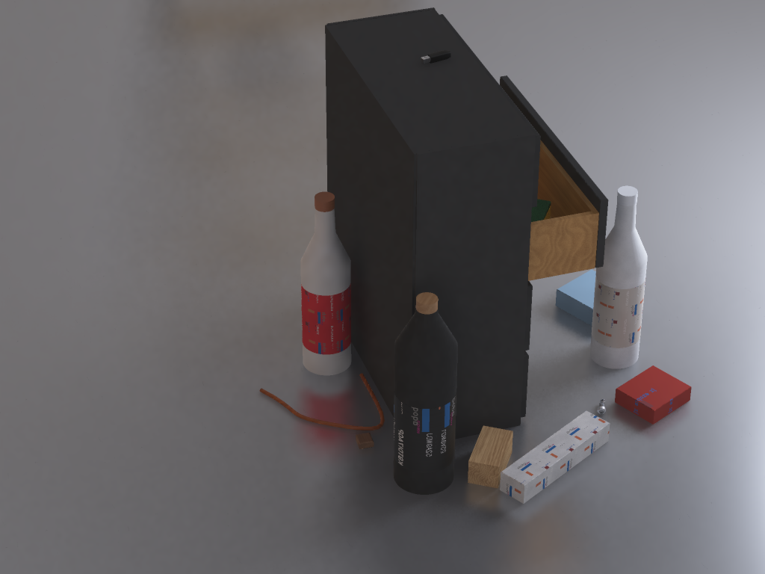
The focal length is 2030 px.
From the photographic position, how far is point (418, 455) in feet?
9.404

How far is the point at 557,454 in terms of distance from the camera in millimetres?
2926

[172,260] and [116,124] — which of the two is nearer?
[172,260]

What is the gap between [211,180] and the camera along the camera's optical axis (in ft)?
11.882

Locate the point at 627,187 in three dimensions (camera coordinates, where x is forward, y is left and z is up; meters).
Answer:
(3.027, -0.366, 0.148)

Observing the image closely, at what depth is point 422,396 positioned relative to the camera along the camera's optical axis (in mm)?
2807

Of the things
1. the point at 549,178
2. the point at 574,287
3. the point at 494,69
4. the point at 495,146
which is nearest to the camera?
the point at 495,146

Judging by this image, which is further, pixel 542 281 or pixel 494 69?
pixel 494 69

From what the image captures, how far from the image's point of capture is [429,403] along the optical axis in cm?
281.4

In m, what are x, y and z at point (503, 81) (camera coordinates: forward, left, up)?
(3.163, -0.188, 0.321)

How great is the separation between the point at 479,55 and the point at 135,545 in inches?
61.05

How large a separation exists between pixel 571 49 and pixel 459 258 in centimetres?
131.4

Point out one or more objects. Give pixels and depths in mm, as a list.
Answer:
- plug (436,57): 2925 mm
- block (490,457): 2914 mm

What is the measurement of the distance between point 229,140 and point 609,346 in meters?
0.946

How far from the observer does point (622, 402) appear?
3072 mm

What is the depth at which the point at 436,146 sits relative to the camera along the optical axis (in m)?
2.731

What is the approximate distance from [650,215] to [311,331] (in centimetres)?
74.1

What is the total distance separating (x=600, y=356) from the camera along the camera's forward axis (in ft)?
10.356
